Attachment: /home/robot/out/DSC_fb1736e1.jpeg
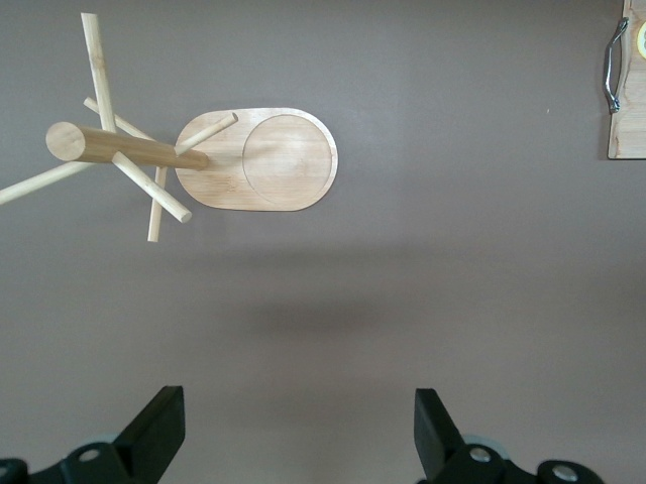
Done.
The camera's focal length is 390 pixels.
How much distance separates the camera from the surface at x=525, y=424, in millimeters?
Somewhere near 610 mm.
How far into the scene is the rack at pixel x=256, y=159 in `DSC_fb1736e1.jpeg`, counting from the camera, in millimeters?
I'd say 527 mm.
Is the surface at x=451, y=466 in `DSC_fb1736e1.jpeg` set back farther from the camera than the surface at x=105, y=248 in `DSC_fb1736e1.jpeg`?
no
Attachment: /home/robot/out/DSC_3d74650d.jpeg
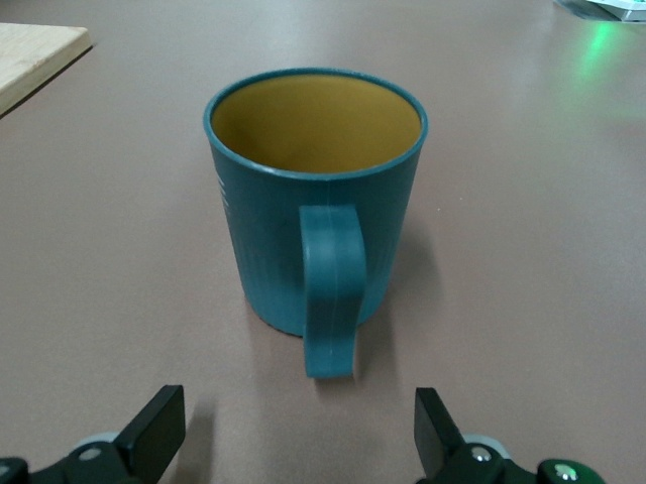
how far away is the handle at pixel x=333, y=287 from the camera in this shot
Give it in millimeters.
Somewhere near 115 mm.
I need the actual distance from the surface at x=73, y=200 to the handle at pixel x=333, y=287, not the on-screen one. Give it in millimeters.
Just about 216 mm.
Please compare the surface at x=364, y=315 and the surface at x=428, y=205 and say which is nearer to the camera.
The nearer one is the surface at x=364, y=315.
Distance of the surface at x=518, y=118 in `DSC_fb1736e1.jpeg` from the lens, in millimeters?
The camera is 526 mm from the surface at x=518, y=118 in `DSC_fb1736e1.jpeg`.
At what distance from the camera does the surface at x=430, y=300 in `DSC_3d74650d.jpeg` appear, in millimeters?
That's 202 mm.
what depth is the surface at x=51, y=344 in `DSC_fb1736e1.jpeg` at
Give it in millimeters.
Approximately 574 mm.
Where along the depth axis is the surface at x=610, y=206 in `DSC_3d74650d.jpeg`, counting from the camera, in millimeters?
Looks like 265 mm.
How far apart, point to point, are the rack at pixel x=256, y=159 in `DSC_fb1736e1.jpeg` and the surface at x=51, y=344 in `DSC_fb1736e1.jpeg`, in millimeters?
I get 411 mm.
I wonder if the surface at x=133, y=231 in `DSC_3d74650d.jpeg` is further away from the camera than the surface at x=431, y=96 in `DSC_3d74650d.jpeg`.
no
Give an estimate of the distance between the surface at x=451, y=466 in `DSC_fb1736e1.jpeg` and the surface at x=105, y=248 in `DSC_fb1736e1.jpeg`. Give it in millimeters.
Around 569 mm.
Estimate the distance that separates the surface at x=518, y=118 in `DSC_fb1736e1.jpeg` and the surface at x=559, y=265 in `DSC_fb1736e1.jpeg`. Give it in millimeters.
Approximately 220 mm.
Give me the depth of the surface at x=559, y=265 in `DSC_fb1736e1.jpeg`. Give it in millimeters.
The depth is 564 mm.
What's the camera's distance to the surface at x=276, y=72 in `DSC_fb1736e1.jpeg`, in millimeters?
Around 512 mm.
